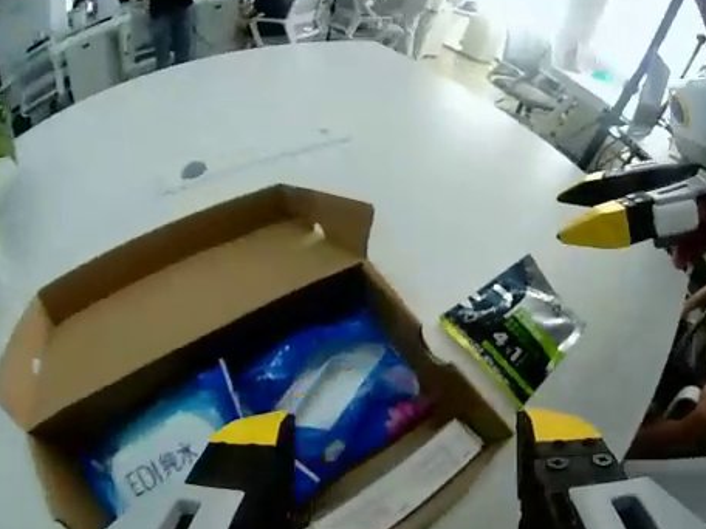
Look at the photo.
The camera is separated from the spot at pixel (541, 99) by 1.960 metres.
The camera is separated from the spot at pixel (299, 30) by 2.028 metres.
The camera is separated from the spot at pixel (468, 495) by 0.201 metres.
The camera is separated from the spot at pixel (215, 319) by 0.191 metres.
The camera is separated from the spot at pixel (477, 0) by 3.009 metres.
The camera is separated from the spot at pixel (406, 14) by 2.637 metres.
